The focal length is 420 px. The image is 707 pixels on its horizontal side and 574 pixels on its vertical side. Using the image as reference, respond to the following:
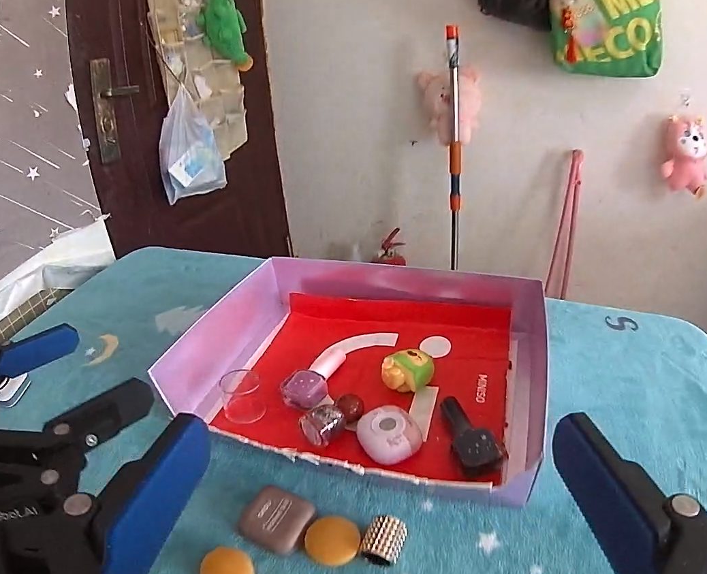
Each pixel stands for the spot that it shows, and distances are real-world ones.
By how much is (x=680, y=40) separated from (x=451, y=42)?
704 mm

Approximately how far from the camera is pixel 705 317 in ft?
3.708

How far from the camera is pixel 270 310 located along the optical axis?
19.60 inches

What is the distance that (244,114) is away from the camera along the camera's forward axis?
1.245 metres

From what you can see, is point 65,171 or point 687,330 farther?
point 65,171

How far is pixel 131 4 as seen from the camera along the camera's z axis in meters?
0.761

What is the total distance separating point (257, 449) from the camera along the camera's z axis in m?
0.299

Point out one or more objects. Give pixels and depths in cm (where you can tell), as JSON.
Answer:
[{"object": "lilac tray", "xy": [532, 370]}, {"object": "studded silver cylinder", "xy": [384, 538], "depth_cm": 22.8}, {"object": "grey-brown case", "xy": [275, 519], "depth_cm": 25.1}]

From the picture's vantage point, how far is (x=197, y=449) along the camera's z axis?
10.1 centimetres

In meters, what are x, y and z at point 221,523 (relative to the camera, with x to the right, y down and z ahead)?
(-0.101, 0.176, 0.266)

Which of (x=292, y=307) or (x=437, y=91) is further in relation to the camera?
(x=437, y=91)

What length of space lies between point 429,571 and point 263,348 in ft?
0.954

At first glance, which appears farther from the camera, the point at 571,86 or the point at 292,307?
the point at 571,86

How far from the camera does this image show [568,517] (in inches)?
9.24

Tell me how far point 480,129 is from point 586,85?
36.8cm

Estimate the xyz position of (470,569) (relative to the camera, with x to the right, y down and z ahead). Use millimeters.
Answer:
(73, 183, 218)

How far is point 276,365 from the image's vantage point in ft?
1.379

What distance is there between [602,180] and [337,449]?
1195 mm
